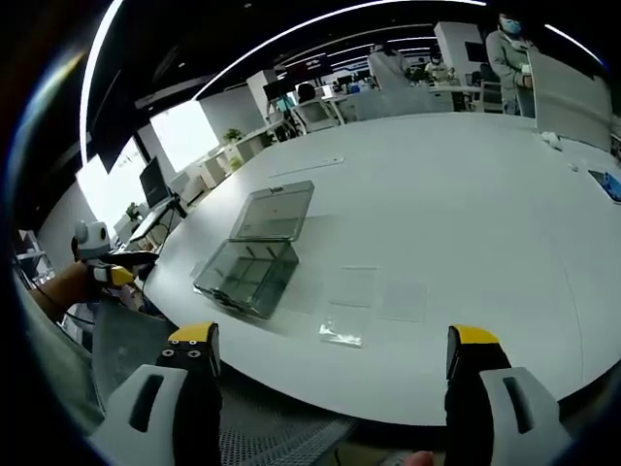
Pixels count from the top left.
Operator: Along the viewing direction, how far away is the fixture at (248,274)?
A. 0.34 m
B. 0.19 m
Robot: A
Operator: what's the gap in depth from the point at (302,322) to the point at (298,79)
A. 4.21 m
B. 2.07 m
C. 1.02 m
Robot: B
Operator: What's the range from the camera to the point at (328,131)?
A. 1.07 m
B. 0.52 m
Robot: A
Operator: What distance is there between the fixture at (248,274) and the point at (471,300)?
A. 0.34 m
B. 0.09 m
C. 0.18 m
Robot: A
